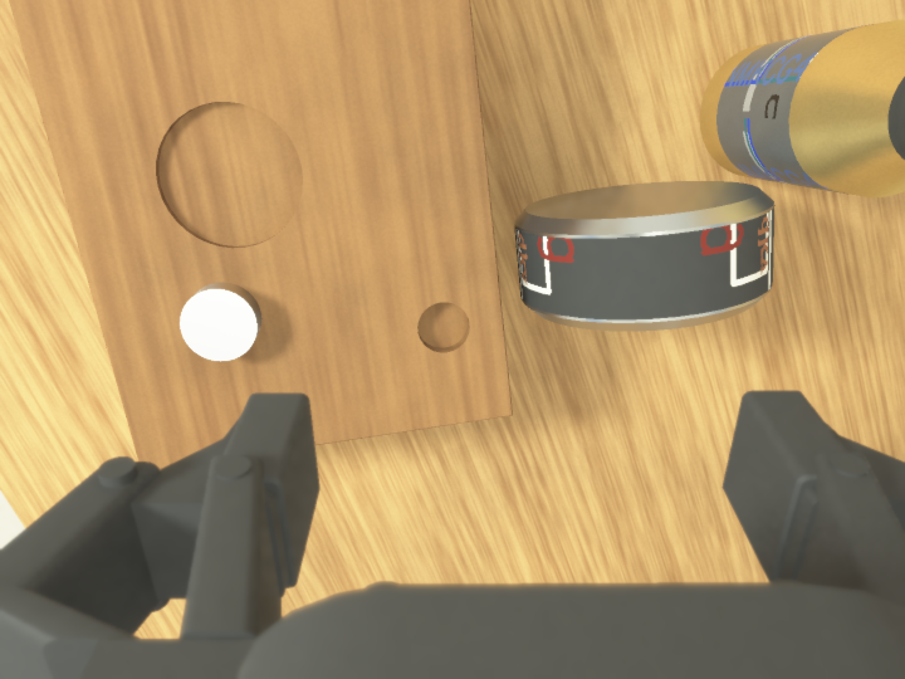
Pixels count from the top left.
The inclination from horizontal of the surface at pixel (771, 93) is 90 deg.
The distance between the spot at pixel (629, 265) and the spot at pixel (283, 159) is 11cm.
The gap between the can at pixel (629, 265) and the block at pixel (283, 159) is 1cm.
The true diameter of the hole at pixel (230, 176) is 4cm.
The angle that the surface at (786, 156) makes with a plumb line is 0 deg.
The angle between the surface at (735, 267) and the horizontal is 20 deg.
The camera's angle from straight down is 18 deg.
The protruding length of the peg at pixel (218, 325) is 1cm.
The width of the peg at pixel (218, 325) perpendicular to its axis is 2cm.
